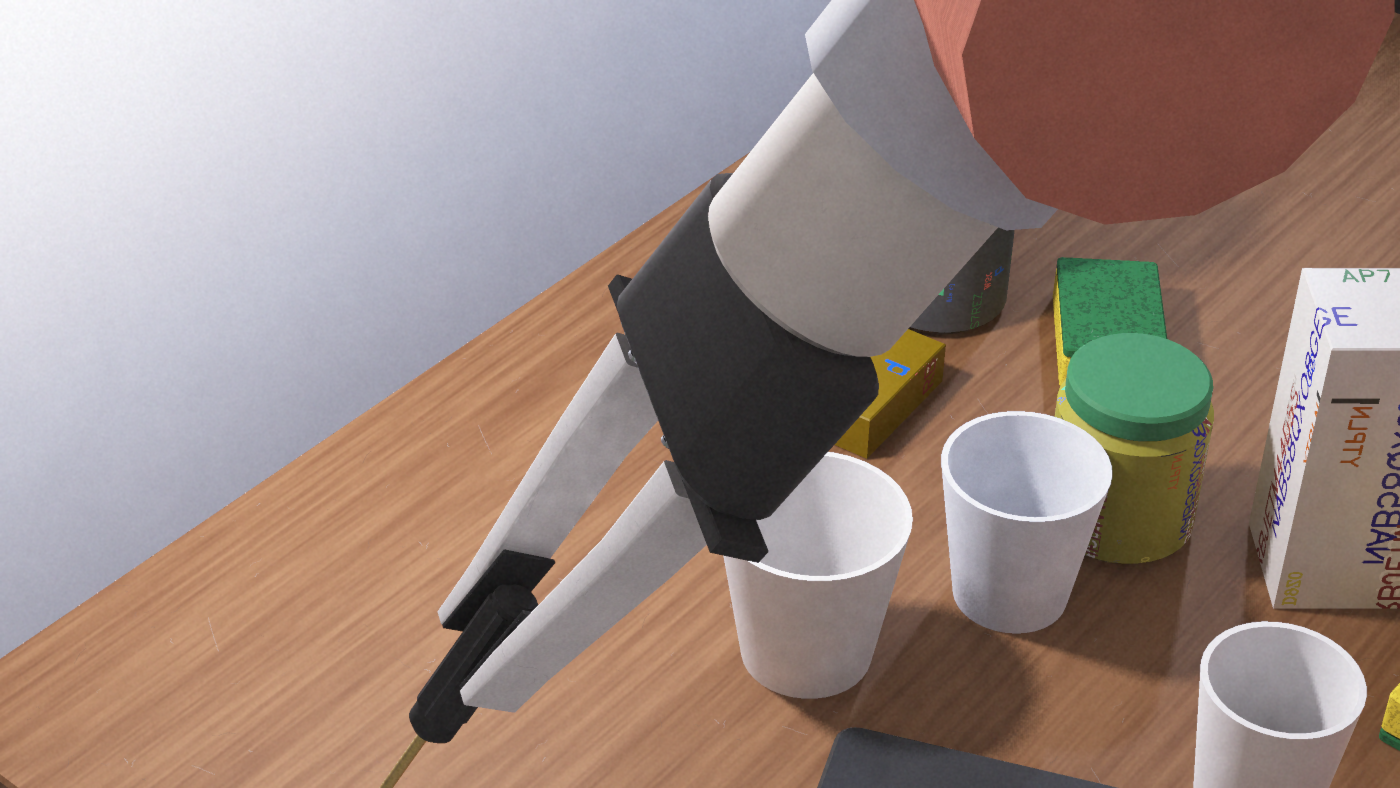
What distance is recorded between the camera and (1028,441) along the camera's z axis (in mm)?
1168

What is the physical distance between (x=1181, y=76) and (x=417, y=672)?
25.65 inches

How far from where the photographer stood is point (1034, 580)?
1133mm

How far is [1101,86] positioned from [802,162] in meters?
0.093

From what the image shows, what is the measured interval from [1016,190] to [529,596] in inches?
8.82

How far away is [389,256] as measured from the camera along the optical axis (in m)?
1.480

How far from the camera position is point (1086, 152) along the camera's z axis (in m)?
0.578

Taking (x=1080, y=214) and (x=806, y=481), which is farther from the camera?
(x=806, y=481)

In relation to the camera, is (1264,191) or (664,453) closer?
(664,453)

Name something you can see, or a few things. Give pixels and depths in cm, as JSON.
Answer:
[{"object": "screwdriver", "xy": [444, 687], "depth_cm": 75.7}, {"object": "cup", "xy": [1024, 480], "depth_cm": 117.9}]

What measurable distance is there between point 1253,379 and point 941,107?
767 mm

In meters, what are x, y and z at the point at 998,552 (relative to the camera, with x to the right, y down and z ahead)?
(0.139, 0.074, 1.122)

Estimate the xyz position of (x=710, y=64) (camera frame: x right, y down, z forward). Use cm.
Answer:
(0.7, -22.9, 167.7)

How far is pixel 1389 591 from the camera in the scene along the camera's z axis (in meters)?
1.171

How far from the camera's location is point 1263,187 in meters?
1.468

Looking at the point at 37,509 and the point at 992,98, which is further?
the point at 37,509

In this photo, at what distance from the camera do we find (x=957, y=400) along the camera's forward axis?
1.302 meters

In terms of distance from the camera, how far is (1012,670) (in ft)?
3.750
